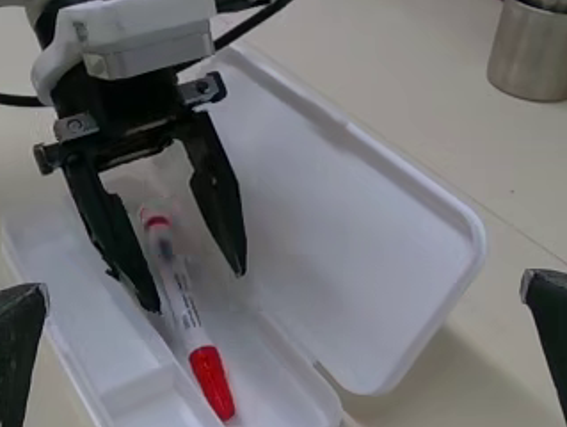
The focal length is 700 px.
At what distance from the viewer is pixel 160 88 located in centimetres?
30.5

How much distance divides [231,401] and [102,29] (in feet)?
0.531

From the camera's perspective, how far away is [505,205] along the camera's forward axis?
456 millimetres

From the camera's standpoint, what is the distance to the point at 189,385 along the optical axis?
12.05 inches

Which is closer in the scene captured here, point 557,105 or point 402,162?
point 402,162

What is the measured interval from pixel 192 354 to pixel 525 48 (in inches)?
14.82

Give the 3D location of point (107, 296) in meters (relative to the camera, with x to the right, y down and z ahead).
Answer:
(-0.089, 0.042, 0.344)

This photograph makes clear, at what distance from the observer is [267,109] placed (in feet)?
1.183

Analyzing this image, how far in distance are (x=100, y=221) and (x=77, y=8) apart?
10.2 cm

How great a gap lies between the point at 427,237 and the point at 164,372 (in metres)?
0.128

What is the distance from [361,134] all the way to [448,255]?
7.3 cm

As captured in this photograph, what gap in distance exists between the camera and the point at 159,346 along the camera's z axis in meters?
0.322

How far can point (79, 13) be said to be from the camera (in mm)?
237

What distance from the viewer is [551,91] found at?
1.832 feet

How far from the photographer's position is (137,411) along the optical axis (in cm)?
29.5

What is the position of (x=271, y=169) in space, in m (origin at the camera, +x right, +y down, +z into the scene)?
(-0.007, -0.022, 0.352)

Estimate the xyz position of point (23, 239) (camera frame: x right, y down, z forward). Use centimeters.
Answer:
(-14.3, 1.4, 37.2)

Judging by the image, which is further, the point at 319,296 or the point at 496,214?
the point at 496,214

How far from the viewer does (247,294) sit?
34.9 cm

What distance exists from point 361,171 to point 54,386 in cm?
16.8
